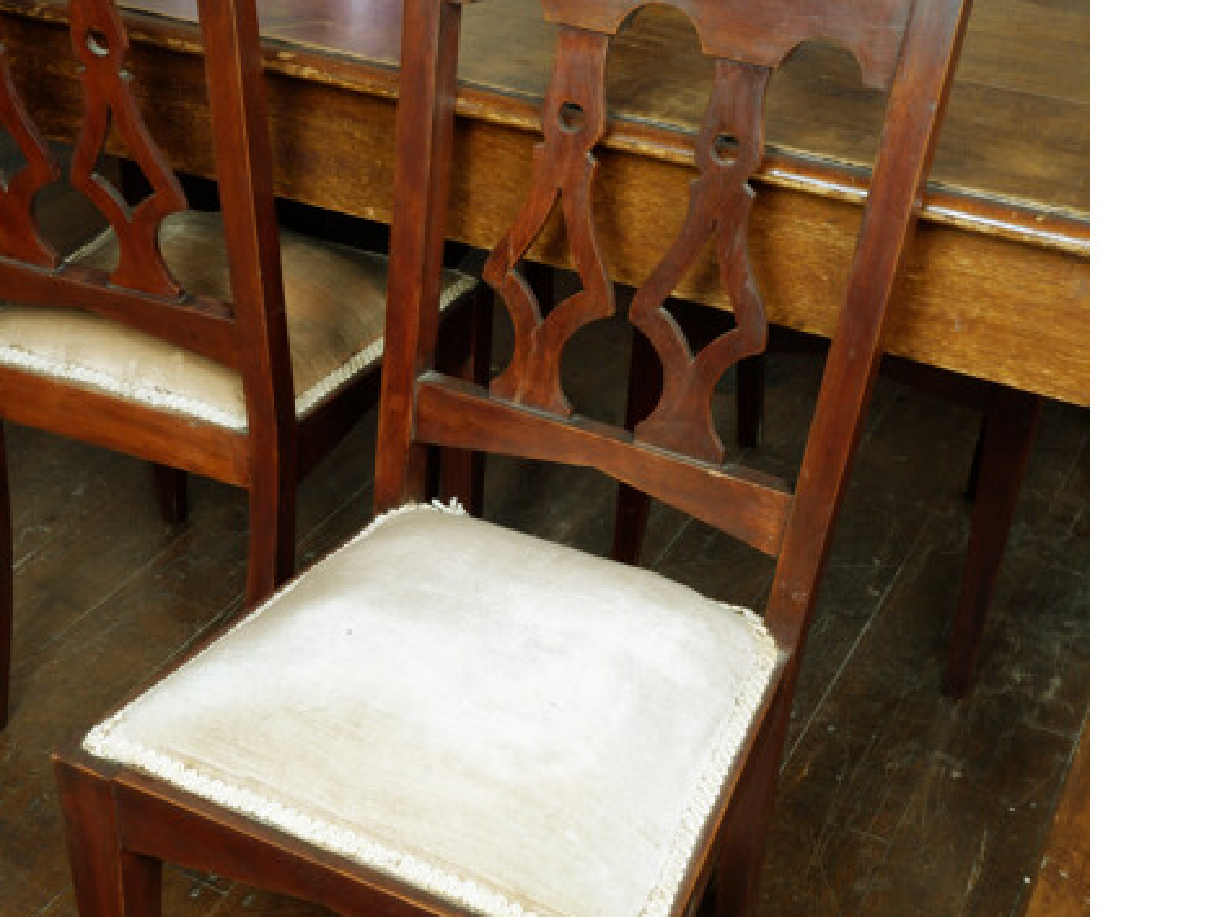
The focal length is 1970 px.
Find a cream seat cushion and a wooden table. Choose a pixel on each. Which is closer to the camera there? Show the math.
Cream seat cushion: pixel (475, 724), depth ≈ 132.5 cm
Wooden table: pixel (656, 91), depth ≈ 155.4 cm
Compare the depths: 132.5 < 155.4
Closer: cream seat cushion
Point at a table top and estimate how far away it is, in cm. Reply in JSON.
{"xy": [664, 68], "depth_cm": 160.0}
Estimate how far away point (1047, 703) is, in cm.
211.4
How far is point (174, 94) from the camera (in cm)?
170.4
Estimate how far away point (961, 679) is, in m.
2.101
